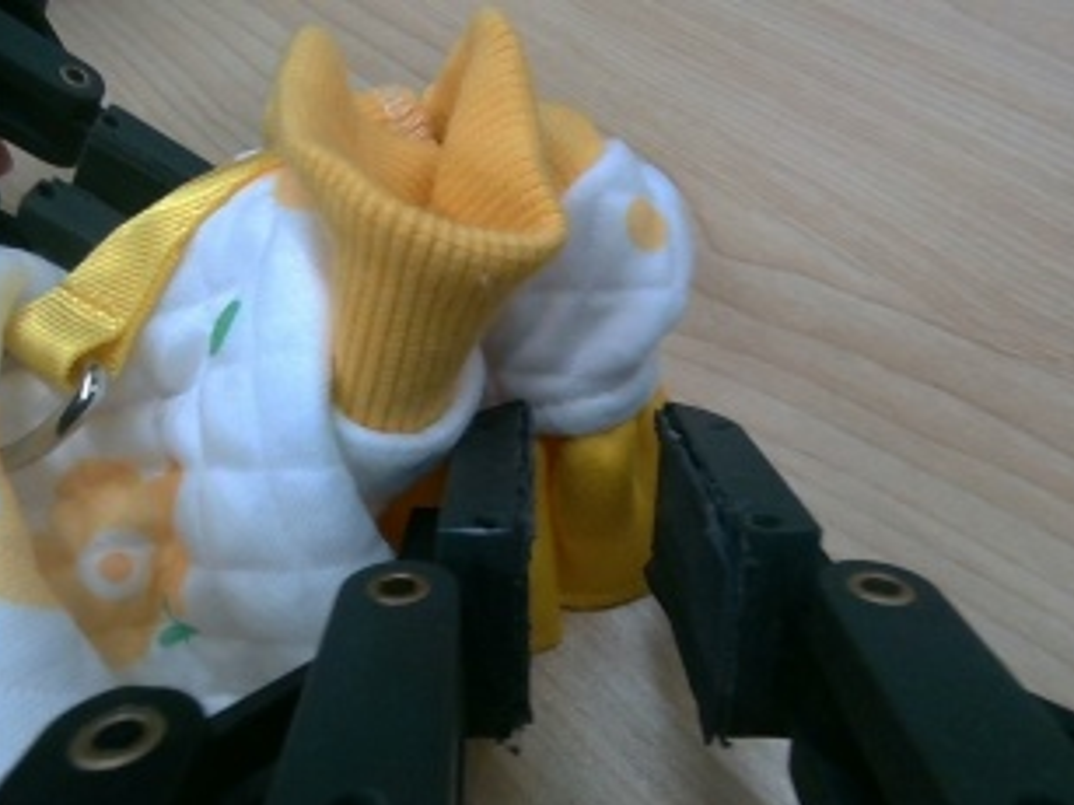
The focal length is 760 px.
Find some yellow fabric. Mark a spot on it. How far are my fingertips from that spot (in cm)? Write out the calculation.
Where the fingertips would meet: at (587, 463), depth ~ 11.2 cm
Yellow fabric: at (428, 253), depth ~ 6.5 cm
Ahead = object depth - fingertip depth = 6.5 - 11.2 = -4.7 cm
Right of the fingertips ~ -1.7 cm
Down from the fingertips ~ -2.1 cm
Distance = sqrt(ahead**2 + right**2 + down**2) = sqrt((-4.7)**2 + (-1.7)**2 + (-2.1)**2) = 5.4 cm
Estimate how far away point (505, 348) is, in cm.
8.8
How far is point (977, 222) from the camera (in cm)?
15.5
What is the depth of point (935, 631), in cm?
6.2
